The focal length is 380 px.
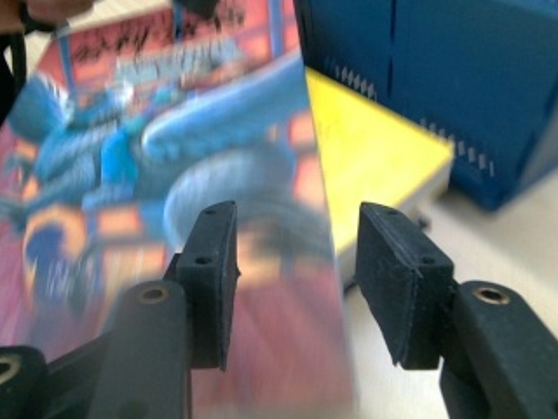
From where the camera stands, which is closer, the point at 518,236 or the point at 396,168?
the point at 396,168

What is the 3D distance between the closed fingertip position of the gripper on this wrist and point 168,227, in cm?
5.6

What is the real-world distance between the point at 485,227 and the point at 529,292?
0.035 meters

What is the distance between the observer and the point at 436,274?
7.0cm

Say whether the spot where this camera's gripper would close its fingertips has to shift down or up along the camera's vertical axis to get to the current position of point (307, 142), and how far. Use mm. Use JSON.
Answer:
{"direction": "up", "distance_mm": 33}

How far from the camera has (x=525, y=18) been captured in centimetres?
13.6

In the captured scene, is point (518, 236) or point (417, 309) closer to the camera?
point (417, 309)

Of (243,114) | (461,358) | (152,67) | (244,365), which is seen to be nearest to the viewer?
(461,358)

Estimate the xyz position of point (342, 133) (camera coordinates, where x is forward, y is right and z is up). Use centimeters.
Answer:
(16.4, 2.7, 3.3)

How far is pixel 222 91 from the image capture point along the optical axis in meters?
0.179

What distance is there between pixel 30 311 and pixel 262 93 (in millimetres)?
128

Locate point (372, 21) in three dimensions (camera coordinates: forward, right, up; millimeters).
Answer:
(201, 49, 99)

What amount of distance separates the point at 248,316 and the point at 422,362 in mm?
59

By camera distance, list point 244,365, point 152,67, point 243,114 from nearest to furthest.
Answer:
point 244,365 → point 243,114 → point 152,67

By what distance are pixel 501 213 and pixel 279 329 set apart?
138 mm

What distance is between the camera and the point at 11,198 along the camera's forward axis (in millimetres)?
165

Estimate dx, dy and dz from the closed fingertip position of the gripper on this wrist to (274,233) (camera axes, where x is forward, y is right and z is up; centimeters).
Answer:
(2.2, -0.6, -0.2)

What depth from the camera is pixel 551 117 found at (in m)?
0.150

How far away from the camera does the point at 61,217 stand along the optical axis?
15.4 centimetres

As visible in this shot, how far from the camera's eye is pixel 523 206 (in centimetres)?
19.3

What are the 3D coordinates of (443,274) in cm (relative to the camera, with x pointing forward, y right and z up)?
(7.0, 3.0, -1.2)

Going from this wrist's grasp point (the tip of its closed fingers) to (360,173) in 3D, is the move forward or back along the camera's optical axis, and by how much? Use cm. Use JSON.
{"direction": "forward", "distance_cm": 3.9}

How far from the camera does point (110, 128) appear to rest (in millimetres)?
179

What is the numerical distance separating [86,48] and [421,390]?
0.254m

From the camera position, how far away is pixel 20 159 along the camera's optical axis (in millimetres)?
179

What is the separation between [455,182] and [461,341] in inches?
5.96

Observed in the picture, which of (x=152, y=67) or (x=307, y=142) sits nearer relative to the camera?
(x=307, y=142)
